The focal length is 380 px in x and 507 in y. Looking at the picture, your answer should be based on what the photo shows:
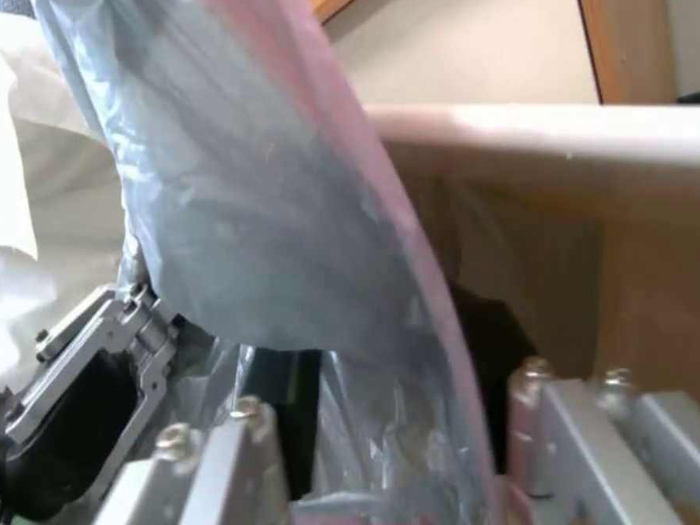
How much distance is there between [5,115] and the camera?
275 millimetres

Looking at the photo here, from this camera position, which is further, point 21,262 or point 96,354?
point 21,262

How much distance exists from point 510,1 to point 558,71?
0.195 feet

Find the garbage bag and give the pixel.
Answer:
[293,231]

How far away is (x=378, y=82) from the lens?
1.252 feet

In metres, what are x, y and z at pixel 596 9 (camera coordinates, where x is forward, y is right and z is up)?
(0.273, 0.180, 0.139)

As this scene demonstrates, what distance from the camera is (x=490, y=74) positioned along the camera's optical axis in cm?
32.9

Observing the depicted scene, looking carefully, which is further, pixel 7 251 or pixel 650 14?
pixel 650 14

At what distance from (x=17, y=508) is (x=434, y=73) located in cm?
34.9

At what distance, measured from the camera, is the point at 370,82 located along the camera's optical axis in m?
0.39

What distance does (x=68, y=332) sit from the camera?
0.530ft

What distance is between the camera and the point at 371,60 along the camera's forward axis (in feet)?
1.21

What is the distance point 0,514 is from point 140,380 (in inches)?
2.09

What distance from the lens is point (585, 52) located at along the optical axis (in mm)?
287

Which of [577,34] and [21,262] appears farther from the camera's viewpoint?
[21,262]

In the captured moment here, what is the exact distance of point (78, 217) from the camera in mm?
378

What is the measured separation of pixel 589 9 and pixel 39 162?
0.45 m

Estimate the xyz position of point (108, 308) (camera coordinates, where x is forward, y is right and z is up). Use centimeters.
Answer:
(16.0, -10.0, -1.4)
